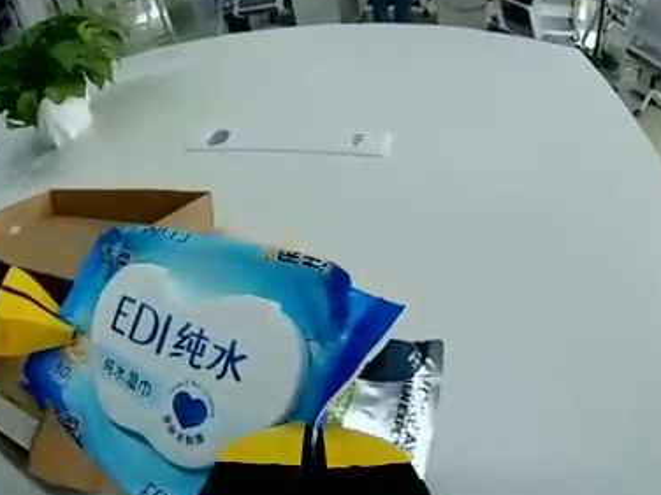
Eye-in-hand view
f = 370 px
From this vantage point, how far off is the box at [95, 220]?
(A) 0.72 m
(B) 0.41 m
B
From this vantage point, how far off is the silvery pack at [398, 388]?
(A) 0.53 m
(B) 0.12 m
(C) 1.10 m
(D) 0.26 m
D
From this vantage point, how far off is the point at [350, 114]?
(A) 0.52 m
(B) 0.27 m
A
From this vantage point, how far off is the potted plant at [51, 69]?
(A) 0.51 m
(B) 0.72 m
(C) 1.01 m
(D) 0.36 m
A
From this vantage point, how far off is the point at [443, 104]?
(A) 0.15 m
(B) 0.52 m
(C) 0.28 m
B
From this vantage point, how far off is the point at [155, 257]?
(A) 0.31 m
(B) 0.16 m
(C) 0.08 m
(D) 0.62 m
B
